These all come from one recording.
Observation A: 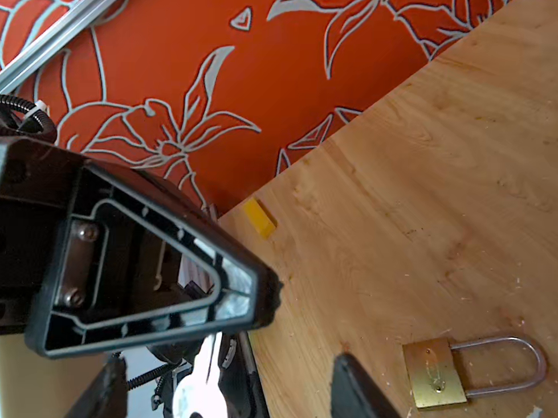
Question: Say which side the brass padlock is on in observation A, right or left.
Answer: right

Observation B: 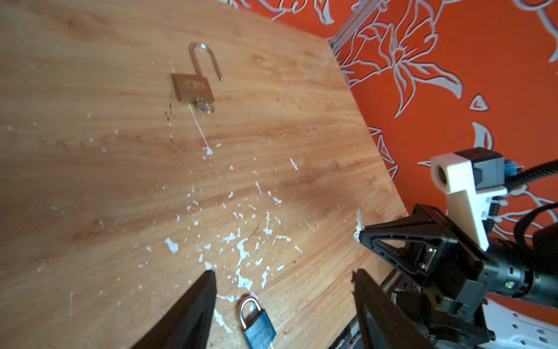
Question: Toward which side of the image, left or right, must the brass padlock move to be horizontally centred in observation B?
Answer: right

